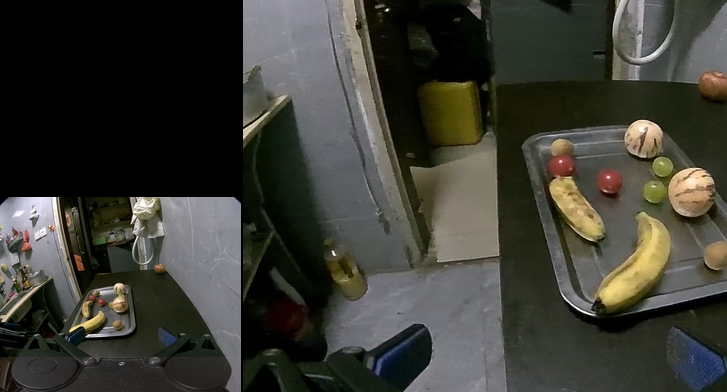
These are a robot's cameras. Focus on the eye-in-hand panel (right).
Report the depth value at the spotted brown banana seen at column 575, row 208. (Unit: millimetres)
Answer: The depth is 345 millimetres.
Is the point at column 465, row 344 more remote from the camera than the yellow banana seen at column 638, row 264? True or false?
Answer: True
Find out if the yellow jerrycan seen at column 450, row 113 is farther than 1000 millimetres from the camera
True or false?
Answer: True
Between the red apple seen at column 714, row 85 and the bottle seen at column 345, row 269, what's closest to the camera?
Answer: The red apple sits closer.
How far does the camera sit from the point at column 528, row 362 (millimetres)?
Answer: I'd say 257 millimetres.
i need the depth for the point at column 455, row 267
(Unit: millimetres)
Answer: The point at column 455, row 267 sits about 1362 millimetres away.
